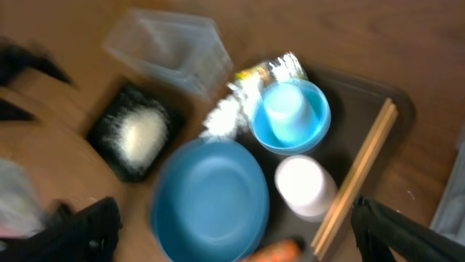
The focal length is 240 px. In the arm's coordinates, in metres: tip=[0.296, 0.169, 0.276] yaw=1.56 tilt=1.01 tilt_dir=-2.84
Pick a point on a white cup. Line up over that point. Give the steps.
White cup: at (306, 185)
Going straight down, the gripper lands at: (321, 248)
Offset right in the image: about 0.004 m
Offset up in the image: about 0.060 m
Image right, in the arm's axes = (cos(yaw), sin(yaw)) = (cos(1.56), sin(1.56)) = (0.011, 1.000)
Image up, in the arm's axes = (-sin(yaw), cos(yaw)) = (-1.000, 0.011)
Move = offset right * image right + offset up * image up = 0.004 * (0.011, 1.000) + 0.060 * (-1.000, 0.011) = (-0.060, 0.005) m
New position = tip + move = (0.296, 0.169) + (-0.060, 0.005) = (0.236, 0.174) m
Length of the move = sqrt((-0.060)^2 + 0.005^2) = 0.060 m
Lined up before the move (within 0.02 m)? 0.060 >= 0.02, so no
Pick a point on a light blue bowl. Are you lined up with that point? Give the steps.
Light blue bowl: at (262, 130)
Going straight down, the gripper lands at: (321, 248)
Offset right in the image: about -0.056 m
Offset up in the image: about 0.165 m
Image right, in the arm's axes = (cos(yaw), sin(yaw)) = (cos(1.56), sin(1.56)) = (0.011, 1.000)
Image up, in the arm's axes = (-sin(yaw), cos(yaw)) = (-1.000, 0.011)
Move = offset right * image right + offset up * image up = -0.056 * (0.011, 1.000) + 0.165 * (-1.000, 0.011) = (-0.166, -0.054) m
New position = tip + move = (0.296, 0.169) + (-0.166, -0.054) = (0.130, 0.115) m
Length of the move = sqrt((-0.166)^2 + (-0.054)^2) = 0.175 m
Lined up (within 0.02 m)? 0.175 >= 0.02, so no
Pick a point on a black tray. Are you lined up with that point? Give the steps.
Black tray: at (357, 95)
Going straight down, the gripper lands at: (321, 248)
Offset right in the image: about 0.092 m
Offset up in the image: about 0.210 m
Image right, in the arm's axes = (cos(yaw), sin(yaw)) = (cos(1.56), sin(1.56)) = (0.011, 1.000)
Image up, in the arm's axes = (-sin(yaw), cos(yaw)) = (-1.000, 0.011)
Move = offset right * image right + offset up * image up = 0.092 * (0.011, 1.000) + 0.210 * (-1.000, 0.011) = (-0.209, 0.094) m
New position = tip + move = (0.296, 0.169) + (-0.209, 0.094) = (0.087, 0.263) m
Length of the move = sqrt((-0.209)^2 + 0.094^2) = 0.229 m
Lined up (within 0.02 m)? 0.229 >= 0.02, so no
